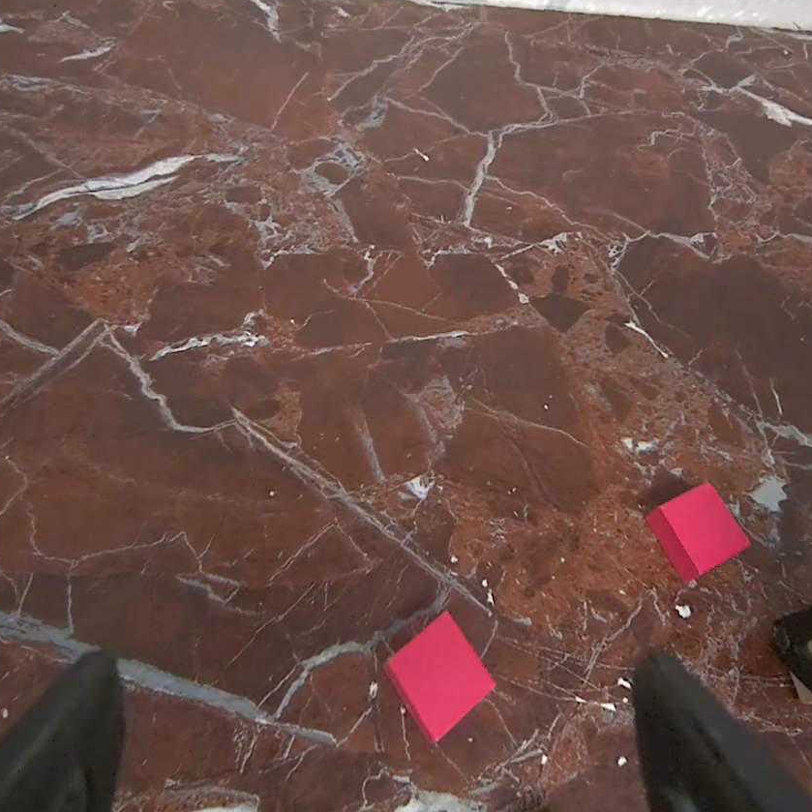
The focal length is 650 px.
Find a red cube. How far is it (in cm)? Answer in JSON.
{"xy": [702, 535], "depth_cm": 28.6}
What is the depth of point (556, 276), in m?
0.372
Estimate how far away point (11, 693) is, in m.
0.236
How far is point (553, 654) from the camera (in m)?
0.267
